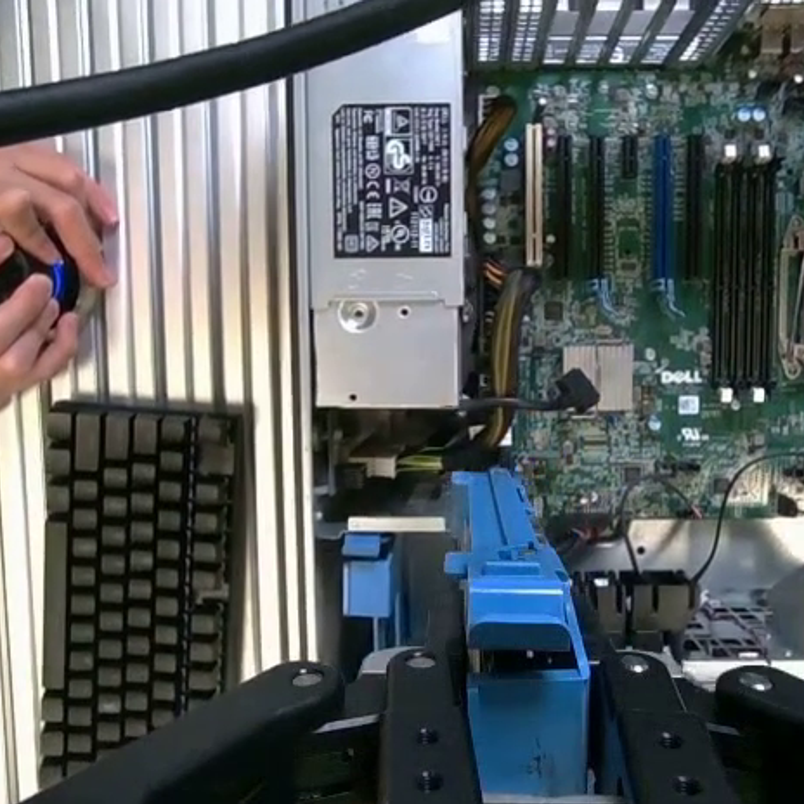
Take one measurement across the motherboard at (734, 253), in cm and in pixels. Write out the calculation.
Real size ≈ 29.5 cm
Edge pixels: (734, 51), (734, 512)
Size in pixels = 512 − 51 = 461 px
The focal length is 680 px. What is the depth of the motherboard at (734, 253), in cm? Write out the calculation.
Depth = focal length × real size / size in pixels = 680 × 29.5 / 461 = 43.5 cm
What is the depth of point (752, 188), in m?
0.431
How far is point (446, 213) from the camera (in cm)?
29.1
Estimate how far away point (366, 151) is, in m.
0.289
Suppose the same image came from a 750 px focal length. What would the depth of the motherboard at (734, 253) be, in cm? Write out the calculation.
Depth = focal length × real size / size in pixels = 750 × 29.5 / 461 = 48.0 cm
